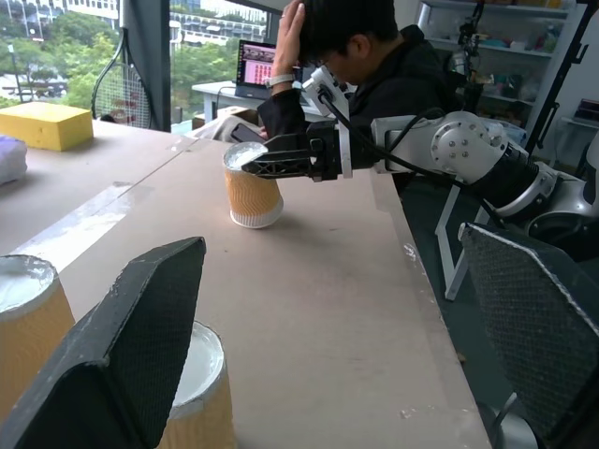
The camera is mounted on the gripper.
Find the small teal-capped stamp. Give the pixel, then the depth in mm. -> no small teal-capped stamp in this image
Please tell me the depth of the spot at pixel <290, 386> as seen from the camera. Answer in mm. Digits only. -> 255
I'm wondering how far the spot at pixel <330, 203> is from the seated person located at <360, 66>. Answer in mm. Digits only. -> 447
